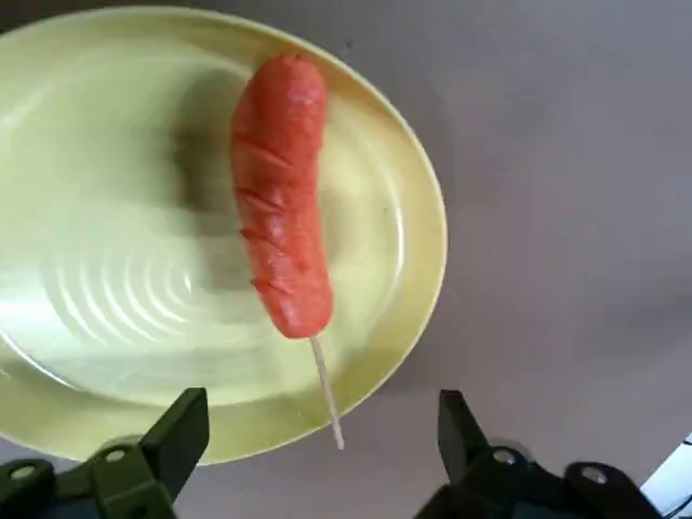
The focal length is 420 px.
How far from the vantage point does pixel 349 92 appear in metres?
0.130

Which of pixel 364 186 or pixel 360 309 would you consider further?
pixel 360 309

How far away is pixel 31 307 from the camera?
0.149 m

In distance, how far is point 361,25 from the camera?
0.431ft

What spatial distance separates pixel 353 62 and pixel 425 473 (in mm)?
276

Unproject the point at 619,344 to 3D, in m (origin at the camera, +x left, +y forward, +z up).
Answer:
(-0.183, 0.280, -0.053)

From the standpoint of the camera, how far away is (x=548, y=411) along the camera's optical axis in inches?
11.92

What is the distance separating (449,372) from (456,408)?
0.394 ft

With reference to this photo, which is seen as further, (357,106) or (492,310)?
(492,310)

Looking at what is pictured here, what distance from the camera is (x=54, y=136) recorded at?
123 millimetres

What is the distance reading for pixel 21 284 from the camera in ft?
0.471

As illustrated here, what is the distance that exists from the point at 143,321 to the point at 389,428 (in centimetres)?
16.0

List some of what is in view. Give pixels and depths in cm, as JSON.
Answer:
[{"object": "sausage", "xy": [283, 195], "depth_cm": 12.2}, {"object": "yellow plate", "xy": [65, 427], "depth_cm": 17.0}]

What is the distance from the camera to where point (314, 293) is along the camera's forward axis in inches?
5.76

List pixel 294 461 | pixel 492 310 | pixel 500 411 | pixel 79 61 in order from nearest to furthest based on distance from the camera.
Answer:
pixel 79 61 < pixel 492 310 < pixel 294 461 < pixel 500 411

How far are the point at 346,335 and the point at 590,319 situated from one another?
0.160 m

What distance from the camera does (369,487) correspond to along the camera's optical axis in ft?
0.946

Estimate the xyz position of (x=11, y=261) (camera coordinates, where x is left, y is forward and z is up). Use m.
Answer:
(0.112, 0.138, 0.001)
